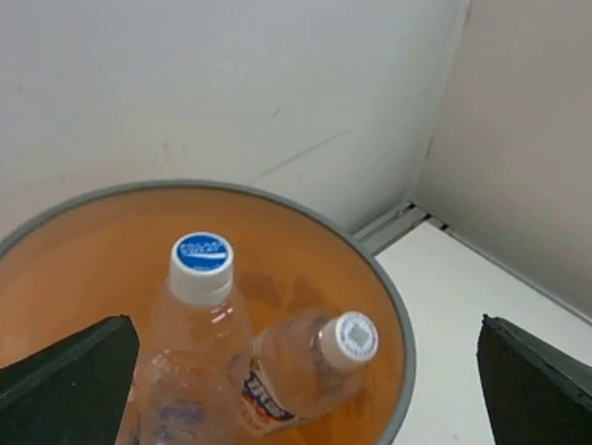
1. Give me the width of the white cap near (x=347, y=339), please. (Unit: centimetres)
3.3
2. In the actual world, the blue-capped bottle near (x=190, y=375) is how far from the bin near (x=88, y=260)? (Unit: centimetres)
11.2
